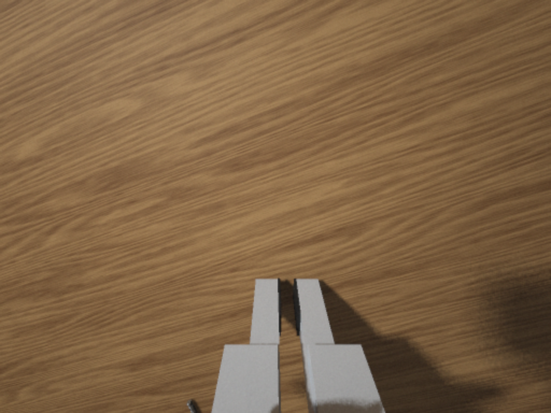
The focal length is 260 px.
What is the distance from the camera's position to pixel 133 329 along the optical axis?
7.76 inches

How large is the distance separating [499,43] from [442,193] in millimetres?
81

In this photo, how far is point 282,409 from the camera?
202 millimetres

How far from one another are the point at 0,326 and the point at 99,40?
0.231 metres

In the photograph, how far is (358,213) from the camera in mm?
162

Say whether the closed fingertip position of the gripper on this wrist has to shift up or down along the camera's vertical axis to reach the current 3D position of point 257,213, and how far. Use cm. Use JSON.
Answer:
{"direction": "up", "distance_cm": 5.0}

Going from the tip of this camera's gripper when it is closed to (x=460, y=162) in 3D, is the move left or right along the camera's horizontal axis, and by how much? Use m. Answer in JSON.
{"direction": "right", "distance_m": 0.099}

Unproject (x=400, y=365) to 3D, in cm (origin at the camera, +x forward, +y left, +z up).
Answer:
(18.4, -8.8, -11.1)

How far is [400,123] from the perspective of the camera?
0.488 feet

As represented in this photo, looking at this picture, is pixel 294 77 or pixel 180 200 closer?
pixel 294 77

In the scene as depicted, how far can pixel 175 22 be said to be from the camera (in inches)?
5.80

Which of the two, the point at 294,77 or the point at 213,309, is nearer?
the point at 294,77

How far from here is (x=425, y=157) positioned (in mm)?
152

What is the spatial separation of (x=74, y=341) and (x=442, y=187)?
28.5 centimetres

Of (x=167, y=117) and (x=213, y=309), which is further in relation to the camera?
(x=213, y=309)

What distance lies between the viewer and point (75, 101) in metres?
0.162

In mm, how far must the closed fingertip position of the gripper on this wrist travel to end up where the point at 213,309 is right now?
57

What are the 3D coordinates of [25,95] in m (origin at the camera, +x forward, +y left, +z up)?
(0.164, 0.157, 0.070)

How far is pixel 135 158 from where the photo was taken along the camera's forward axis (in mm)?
167

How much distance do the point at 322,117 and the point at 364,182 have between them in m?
0.046

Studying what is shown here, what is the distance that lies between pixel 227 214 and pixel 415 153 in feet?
0.392

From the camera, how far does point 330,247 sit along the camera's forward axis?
0.169m

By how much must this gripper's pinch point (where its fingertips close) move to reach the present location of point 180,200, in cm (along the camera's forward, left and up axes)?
(-0.3, 6.9, 5.8)

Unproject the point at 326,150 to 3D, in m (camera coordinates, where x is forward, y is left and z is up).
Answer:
(0.156, -0.030, 0.034)

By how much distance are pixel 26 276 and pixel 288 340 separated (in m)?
0.200
